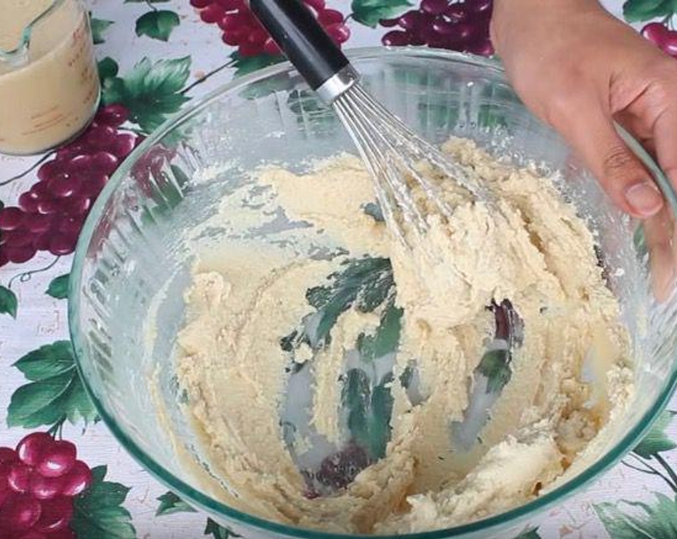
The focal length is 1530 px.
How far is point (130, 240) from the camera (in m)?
0.793
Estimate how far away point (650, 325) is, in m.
0.746
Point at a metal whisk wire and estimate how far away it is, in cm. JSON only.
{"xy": [396, 161], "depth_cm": 80.9}
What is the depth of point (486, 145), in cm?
83.9
